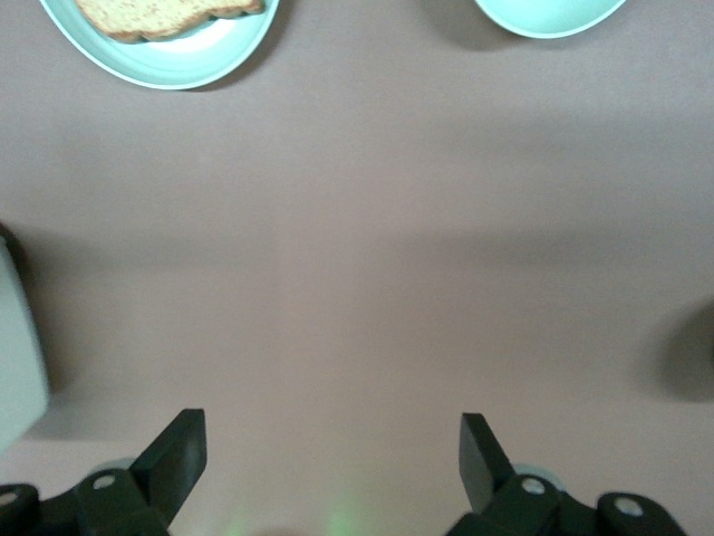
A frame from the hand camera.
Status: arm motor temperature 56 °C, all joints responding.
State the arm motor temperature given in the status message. The arm motor temperature is 56 °C.
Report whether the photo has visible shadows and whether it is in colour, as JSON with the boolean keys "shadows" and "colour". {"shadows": true, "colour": true}
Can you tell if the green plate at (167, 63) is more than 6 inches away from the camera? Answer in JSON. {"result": true}
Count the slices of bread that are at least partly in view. One slice
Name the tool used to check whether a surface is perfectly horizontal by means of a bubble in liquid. A spirit level
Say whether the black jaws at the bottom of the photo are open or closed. The black jaws are open, with a wide gap between them.
